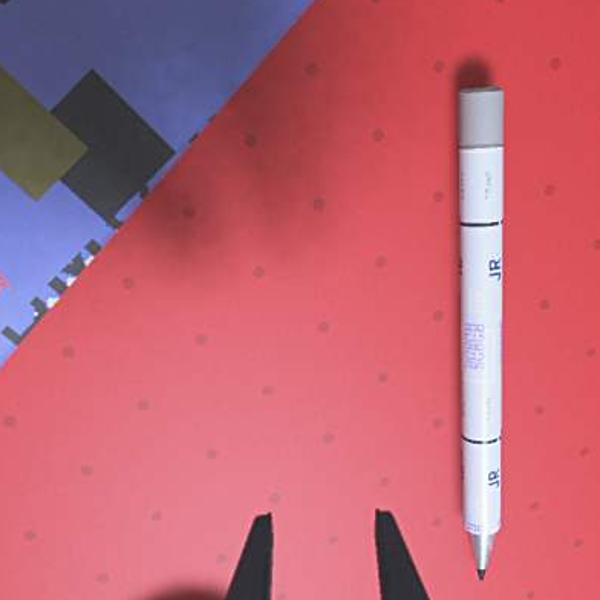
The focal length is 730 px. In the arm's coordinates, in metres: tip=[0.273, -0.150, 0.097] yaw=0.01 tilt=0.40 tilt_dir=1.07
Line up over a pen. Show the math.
Pen: at (481, 313)
Spot straight below the gripper: (274, 408)
Gap right in the picture ≈ 0.053 m
Gap up in the picture ≈ 0.024 m
Picture right, in the arm's axes = (cos(yaw), sin(yaw)) = (cos(0.01), sin(0.01)) = (1.000, 0.010)
Picture up, in the arm's axes = (-sin(yaw), cos(yaw)) = (-0.010, 1.000)
Move = gap right × picture right + gap up × picture up = 0.053 × (1.000, 0.010) + 0.024 × (-0.010, 1.000) = (0.053, 0.025) m
Goal = tip + move = (0.273, -0.150) + (0.053, 0.025) = (0.326, -0.125) m
Distance to move = √(0.053² + 0.025²) = 0.059 m
Lined up before the move (within 0.02 m)? 0.059 ≥ 0.02, so no
